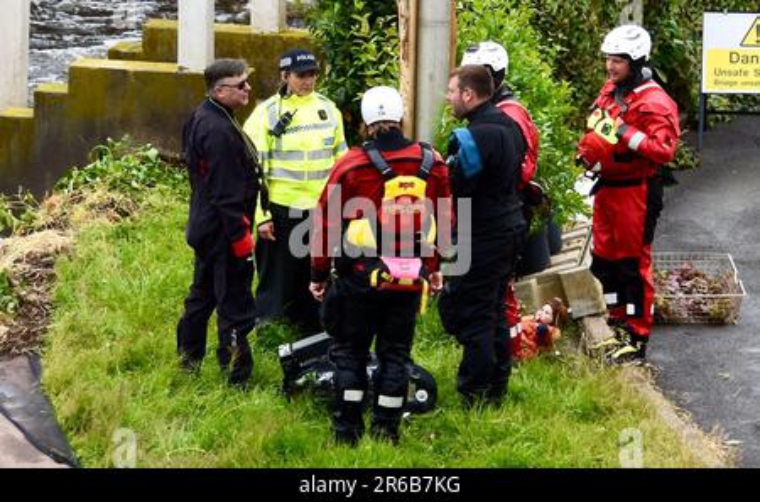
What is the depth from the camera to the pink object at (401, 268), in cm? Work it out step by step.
Edge pixels: (381, 260), (421, 261)
True size across the view ≈ 19.9 cm
Size in pixels = √((421 − 381)² + (261 − 260)²) = 40 px
Focal length ≈ 3260 px
Depth = focal length × true size / size in pixels = 3260 × 19.9 / 40 = 1621.8 cm
